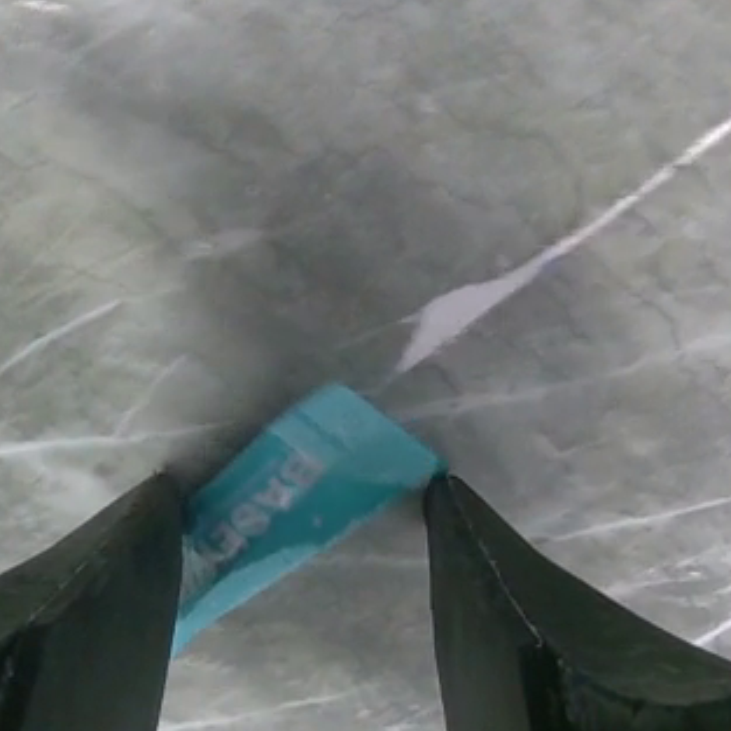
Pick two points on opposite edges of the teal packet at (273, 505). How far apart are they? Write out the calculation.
Actual size ~ 1.9 cm
Endpoints: (240, 456), (308, 557)
Apparent size = sqrt((308 - 240)**2 + (557 - 456)**2) = 122 px
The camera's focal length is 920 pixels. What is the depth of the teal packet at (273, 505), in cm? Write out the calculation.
Distance = focal length * actual size / apparent size = 920 * 1.9 / 122 = 14.3 cm
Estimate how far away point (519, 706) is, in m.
0.072
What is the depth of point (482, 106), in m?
0.120
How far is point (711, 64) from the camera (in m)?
0.117
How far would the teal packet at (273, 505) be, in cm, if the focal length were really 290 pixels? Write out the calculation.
Distance = focal length * actual size / apparent size = 290 * 1.9 / 122 = 4.5 cm
